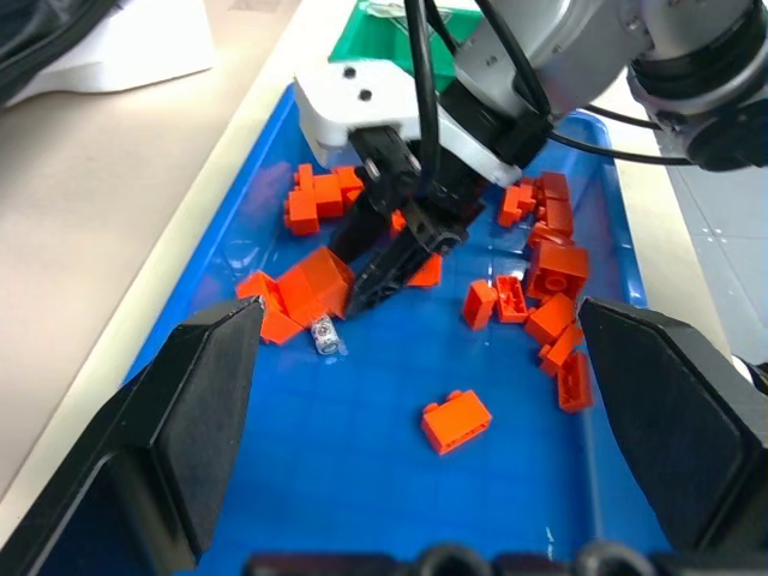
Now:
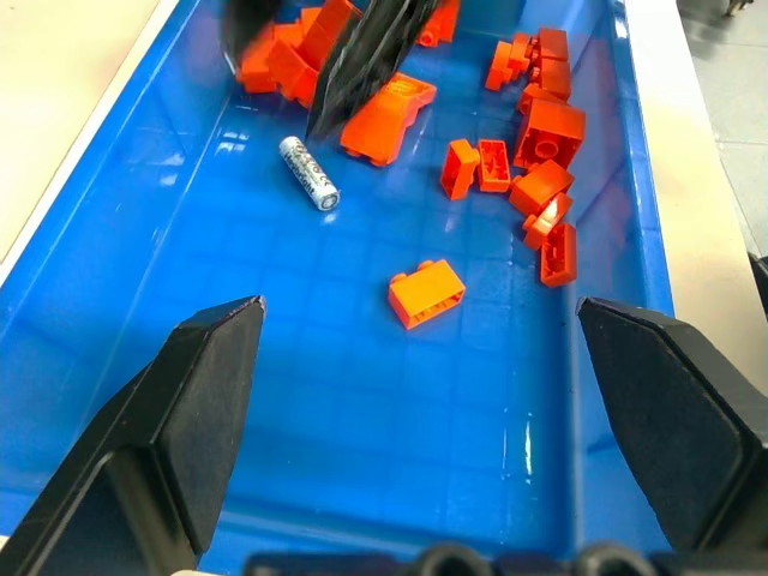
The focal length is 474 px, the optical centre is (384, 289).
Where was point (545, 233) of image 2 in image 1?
[560, 361]
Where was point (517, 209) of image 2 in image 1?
[533, 338]
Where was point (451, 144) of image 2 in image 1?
[472, 284]
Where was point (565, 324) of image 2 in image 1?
[583, 449]
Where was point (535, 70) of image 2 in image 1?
[541, 209]
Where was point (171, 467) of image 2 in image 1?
on the gripper
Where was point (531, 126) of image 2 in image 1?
[540, 265]
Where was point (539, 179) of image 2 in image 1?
[551, 311]
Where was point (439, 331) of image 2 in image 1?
[469, 457]
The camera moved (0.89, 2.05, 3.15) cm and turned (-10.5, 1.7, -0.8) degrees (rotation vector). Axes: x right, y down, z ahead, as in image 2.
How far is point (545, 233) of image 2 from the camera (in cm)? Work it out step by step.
Match in image 1: (560, 361)
Lens distortion: small
With the camera's turn undone = (560, 361) rotated by (10.5, -1.7, 0.8) degrees = (542, 276)
Shift in y = 276 - 233 = 43 px
Pixels from centre = 276 - 289 = -13 px
Depth = (focal length × move down - pixels from centre × move ahead) / shift = (474 × 2.05 - (-13) × 3.15) / 43 = (971.7 - (-40.95)) / 43 = 1012.65 / 43 = 23.6 cm
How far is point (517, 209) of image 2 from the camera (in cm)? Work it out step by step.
Match in image 1: (533, 338)
Lens distortion: small
With the camera's turn undone = (533, 338) rotated by (10.5, -1.7, 0.8) degrees = (517, 253)
Shift in y = 253 - 209 = 44 px
Pixels from centre = 253 - 289 = -36 px
Depth = (focal length × move down - pixels from centre × move ahead) / shift = (474 × 2.05 - (-36) × 3.15) / 44 = (971.7 - (-113.4)) / 44 = 1085.1 / 44 = 24.7 cm
